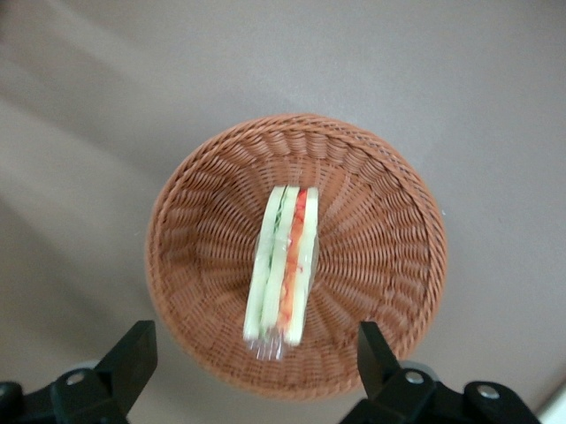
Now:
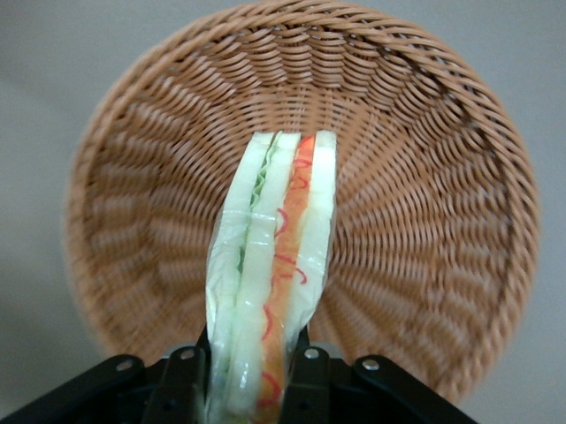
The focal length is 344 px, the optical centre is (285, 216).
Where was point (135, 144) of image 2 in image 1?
[192, 195]
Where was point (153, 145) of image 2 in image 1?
[202, 194]
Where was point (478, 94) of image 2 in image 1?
[409, 173]
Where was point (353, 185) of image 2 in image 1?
[333, 222]
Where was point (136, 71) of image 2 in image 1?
[196, 155]
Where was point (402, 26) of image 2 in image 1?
[363, 133]
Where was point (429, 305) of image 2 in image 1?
[385, 300]
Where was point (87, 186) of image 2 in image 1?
[163, 224]
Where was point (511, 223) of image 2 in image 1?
[429, 250]
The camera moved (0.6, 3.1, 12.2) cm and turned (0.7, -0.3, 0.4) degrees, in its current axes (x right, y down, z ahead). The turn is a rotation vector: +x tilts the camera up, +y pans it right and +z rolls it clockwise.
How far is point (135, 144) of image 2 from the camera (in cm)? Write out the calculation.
Match in image 1: (192, 195)
Lens distortion: small
Without the rotation = (192, 195) rotated by (-0.7, 0.3, -0.4) degrees = (194, 200)
Shift in x = 194 - 135 = 59 px
Pixels from centre = 194 - 285 = -91 px
Depth = (focal length * move right - pixels from centre * move ahead) / shift = (344 * 0.6 - (-91) * 12.2) / 59 = (206.4 - (-1110.2)) / 59 = 1316.6 / 59 = 22.3 cm
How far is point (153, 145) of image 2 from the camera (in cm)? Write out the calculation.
Match in image 1: (202, 194)
Lens distortion: small
Without the rotation = (202, 194) rotated by (-0.7, 0.3, -0.4) degrees = (204, 199)
Shift in y = 199 - 145 = 54 px
Pixels from centre = 199 - 216 = -17 px
Depth = (focal length * move down - pixels from centre * move ahead) / shift = (344 * 3.1 - (-17) * 12.2) / 54 = (1066.4 - (-207.4)) / 54 = 1273.8 / 54 = 23.6 cm
